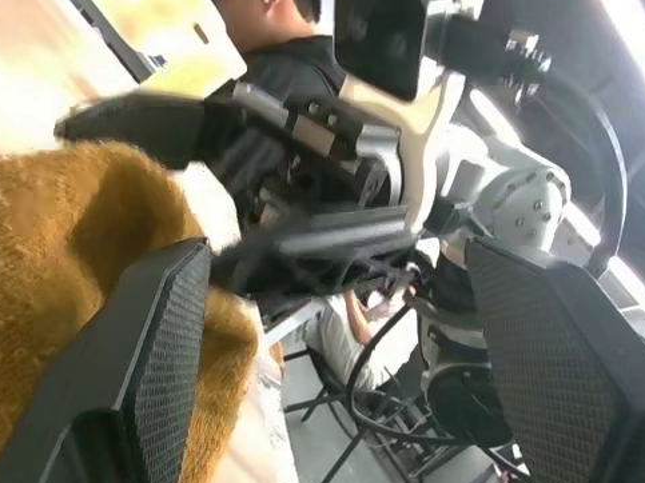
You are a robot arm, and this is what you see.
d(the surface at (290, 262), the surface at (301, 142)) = 6.8cm.
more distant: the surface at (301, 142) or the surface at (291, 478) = The surface at (291, 478).
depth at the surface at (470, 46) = 15.8cm.
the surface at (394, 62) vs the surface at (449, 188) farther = The surface at (449, 188).
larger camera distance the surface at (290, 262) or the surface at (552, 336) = The surface at (290, 262).
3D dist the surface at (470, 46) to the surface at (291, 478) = 20.3cm.
